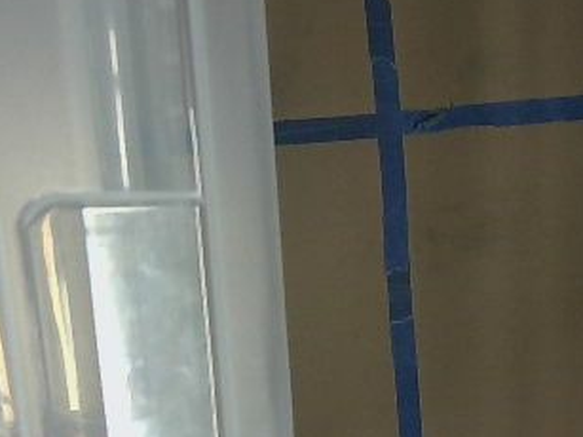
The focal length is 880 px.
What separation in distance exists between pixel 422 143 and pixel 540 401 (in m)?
0.125

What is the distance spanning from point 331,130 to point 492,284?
0.093 metres

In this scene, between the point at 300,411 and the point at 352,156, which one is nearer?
the point at 352,156

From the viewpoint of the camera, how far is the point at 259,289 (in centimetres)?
19.7

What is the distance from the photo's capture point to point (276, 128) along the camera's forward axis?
358 millimetres

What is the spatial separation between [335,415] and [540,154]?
142 millimetres

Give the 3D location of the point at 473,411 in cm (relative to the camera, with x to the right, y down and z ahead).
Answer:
(7.9, 8.4, 38.0)

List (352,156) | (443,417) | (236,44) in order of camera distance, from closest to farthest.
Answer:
(236,44), (352,156), (443,417)

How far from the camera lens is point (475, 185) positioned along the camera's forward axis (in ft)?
1.167

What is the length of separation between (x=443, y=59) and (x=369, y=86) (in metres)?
0.031

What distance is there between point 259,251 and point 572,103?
0.194 m

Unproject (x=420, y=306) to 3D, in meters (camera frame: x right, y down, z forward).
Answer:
(0.055, 0.037, 0.370)

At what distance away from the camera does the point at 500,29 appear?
0.340 meters

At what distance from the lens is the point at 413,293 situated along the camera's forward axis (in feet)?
1.212

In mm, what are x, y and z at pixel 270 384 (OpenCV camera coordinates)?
(-5, 37, 198)

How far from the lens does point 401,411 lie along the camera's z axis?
0.383 meters

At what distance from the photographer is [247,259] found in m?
0.198

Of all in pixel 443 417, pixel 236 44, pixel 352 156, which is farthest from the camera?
pixel 443 417

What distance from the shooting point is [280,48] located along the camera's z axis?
0.350 m

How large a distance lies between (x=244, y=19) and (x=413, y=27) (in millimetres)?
159

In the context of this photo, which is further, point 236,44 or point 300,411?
point 300,411

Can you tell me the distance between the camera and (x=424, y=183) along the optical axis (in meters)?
0.357
